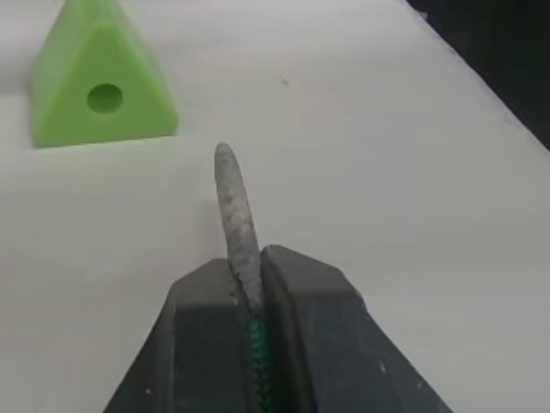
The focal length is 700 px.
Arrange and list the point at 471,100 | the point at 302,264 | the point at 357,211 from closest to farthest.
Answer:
the point at 302,264 → the point at 357,211 → the point at 471,100

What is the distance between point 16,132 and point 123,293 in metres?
0.059

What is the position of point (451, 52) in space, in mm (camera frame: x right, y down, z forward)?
(50, -44, 208)

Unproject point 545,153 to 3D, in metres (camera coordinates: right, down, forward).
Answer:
(0.063, -0.013, 0.174)

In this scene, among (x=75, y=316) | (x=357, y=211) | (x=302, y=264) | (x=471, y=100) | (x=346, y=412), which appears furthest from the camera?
(x=471, y=100)

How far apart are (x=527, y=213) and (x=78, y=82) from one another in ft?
0.329

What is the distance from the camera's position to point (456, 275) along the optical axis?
0.138 m

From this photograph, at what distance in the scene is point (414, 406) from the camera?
2.69 inches

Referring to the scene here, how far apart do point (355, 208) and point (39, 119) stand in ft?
0.237

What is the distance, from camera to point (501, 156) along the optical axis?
0.171 meters

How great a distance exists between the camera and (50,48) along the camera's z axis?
0.162 metres

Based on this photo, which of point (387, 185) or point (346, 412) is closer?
point (346, 412)

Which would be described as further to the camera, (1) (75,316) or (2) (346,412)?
(1) (75,316)

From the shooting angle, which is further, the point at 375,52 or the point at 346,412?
the point at 375,52

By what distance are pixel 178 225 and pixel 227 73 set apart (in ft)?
0.206

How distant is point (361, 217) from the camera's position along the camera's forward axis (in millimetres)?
148

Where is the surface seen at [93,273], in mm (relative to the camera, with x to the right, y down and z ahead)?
(-34, 12, 127)

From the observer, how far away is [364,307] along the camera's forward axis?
79mm

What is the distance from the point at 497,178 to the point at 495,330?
0.047m

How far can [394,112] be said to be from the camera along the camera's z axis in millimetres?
181

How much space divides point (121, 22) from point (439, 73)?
91 millimetres

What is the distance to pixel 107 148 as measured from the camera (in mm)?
158

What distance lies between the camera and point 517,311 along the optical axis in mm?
133
